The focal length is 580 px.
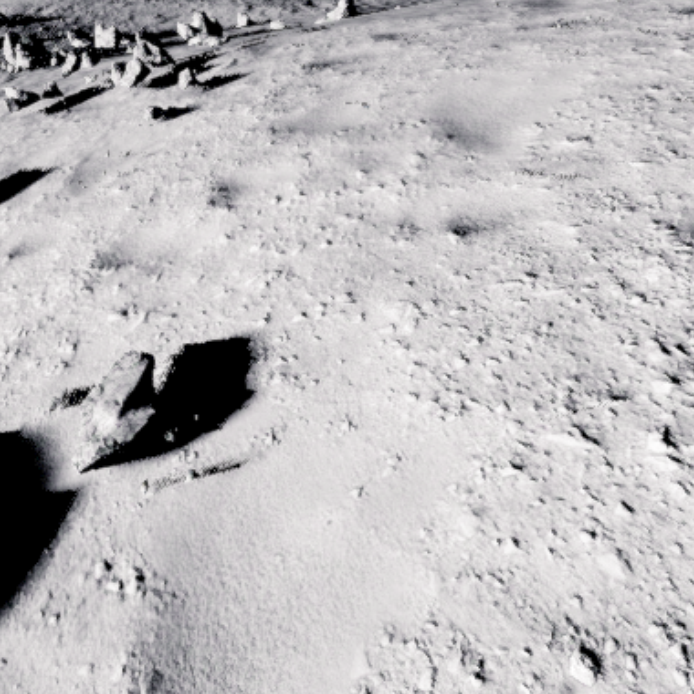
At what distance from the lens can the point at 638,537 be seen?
1.92 meters

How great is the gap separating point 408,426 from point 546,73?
12.8 ft

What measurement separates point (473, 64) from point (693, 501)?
198 inches

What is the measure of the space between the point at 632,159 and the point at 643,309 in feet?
4.71

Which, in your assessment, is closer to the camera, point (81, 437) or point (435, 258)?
point (81, 437)

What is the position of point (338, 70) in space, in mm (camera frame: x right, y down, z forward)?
(-82, -3157, 6997)

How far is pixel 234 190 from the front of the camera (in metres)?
5.07

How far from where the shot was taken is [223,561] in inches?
92.9

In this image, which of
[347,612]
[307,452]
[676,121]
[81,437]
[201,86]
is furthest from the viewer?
[201,86]

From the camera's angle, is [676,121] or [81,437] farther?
[676,121]

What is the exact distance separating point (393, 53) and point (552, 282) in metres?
4.96

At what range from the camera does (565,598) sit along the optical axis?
6.07ft

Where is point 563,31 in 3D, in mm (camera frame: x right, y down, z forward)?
(2215, -3183, 6140)

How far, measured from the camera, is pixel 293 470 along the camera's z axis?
2.62 m

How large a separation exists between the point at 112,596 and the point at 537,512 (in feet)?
5.77

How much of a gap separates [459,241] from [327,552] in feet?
6.90

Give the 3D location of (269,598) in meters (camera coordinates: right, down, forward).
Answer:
(-0.29, 0.96, 2.18)

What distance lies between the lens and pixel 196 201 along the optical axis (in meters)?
5.13

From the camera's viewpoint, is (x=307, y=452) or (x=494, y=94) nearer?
(x=307, y=452)

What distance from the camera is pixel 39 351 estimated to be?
409 cm

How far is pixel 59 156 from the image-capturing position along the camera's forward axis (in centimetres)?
736

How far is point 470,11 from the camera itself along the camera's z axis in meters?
8.05

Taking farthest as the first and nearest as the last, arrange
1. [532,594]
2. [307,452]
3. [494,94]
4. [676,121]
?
[494,94] → [676,121] → [307,452] → [532,594]
